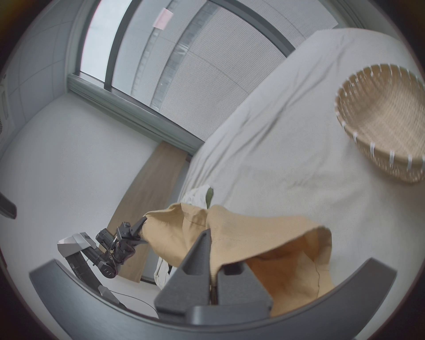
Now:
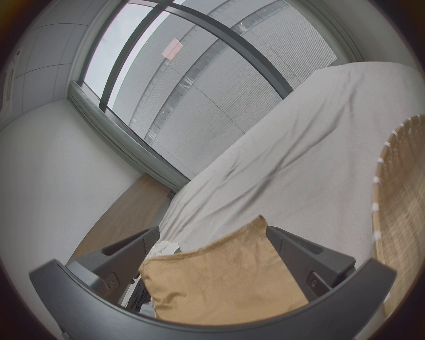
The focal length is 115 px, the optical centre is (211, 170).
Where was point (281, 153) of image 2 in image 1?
[285, 99]
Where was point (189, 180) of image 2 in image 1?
[203, 141]
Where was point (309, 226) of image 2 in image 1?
[307, 136]
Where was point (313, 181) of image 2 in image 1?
[308, 112]
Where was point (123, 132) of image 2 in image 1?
[135, 106]
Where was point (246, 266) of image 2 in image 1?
[269, 171]
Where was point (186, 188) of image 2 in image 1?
[205, 146]
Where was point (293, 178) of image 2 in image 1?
[294, 112]
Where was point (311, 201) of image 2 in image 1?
[307, 122]
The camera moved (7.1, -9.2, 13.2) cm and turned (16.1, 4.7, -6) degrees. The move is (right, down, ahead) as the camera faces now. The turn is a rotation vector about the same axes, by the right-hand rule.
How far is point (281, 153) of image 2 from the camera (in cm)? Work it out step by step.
Match in image 1: (285, 99)
Lens distortion: too large to triangulate
Depth by eye ~ 35.8 cm
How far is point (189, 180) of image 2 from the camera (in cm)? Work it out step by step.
Match in image 1: (203, 141)
Lens distortion: small
Corrected for the turn = (203, 141) rotated by (-16.1, -4.7, 6) degrees = (195, 173)
Disparity in y = 173 - 180 = -7 px, too small to triangulate
Depth by eye ~ 140.2 cm
